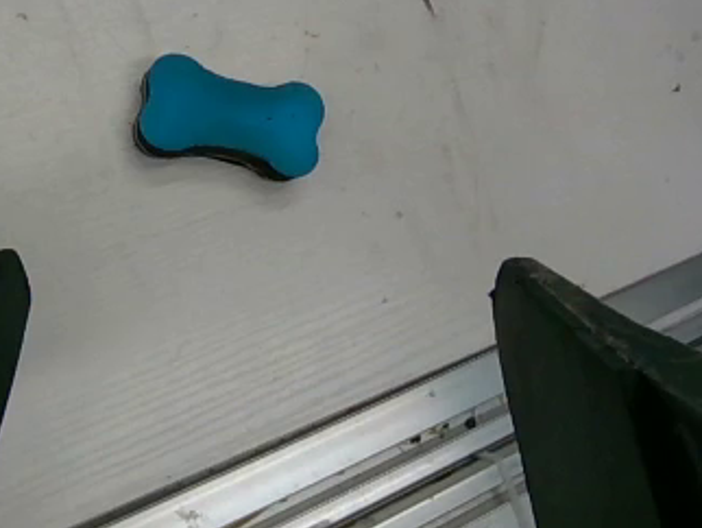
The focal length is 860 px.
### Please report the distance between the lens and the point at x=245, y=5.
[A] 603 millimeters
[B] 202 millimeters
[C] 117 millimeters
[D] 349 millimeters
[D]

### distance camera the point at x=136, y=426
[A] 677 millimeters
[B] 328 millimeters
[B]

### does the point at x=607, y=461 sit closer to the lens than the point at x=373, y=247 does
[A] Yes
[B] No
[A]

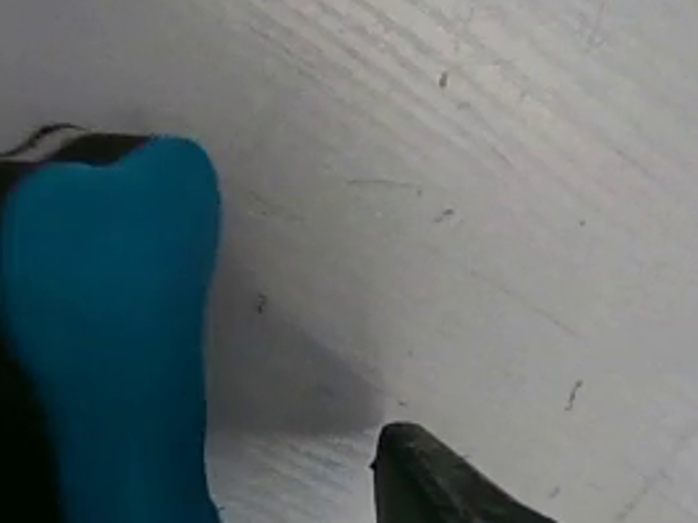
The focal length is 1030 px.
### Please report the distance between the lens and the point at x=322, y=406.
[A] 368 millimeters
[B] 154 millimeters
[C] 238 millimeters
[B]

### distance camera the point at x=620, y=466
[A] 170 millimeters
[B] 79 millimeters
[A]

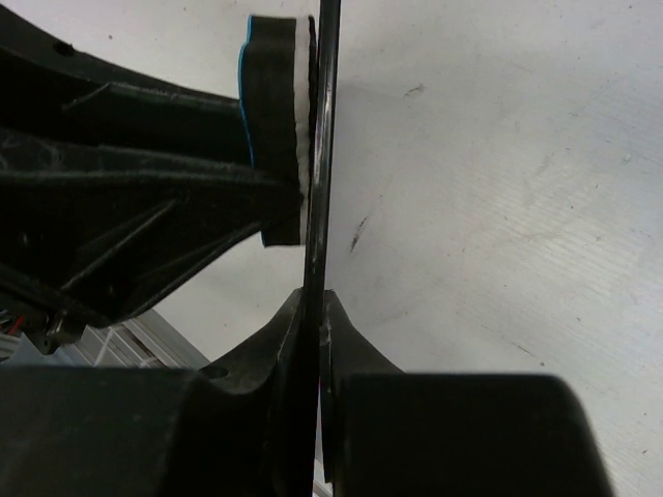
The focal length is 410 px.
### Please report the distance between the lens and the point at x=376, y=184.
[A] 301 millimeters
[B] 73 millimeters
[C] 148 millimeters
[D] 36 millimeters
[A]

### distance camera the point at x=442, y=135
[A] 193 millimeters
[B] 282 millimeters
[B]

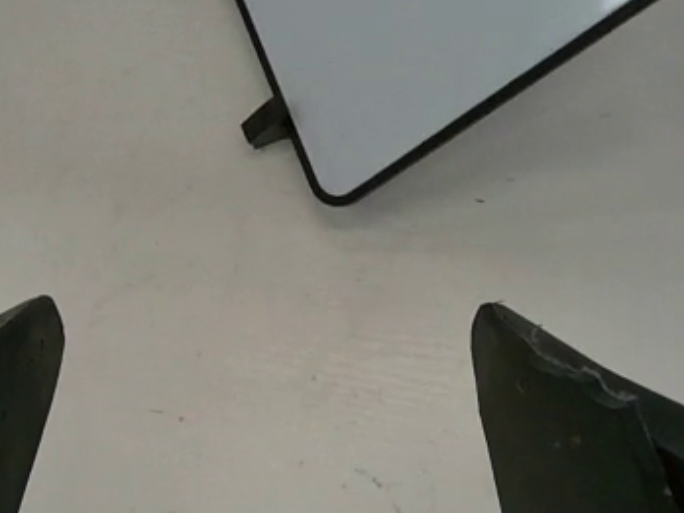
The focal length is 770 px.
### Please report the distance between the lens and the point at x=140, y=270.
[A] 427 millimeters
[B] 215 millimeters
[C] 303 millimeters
[A]

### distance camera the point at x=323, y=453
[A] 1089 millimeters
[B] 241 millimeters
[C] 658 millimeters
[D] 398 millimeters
[D]

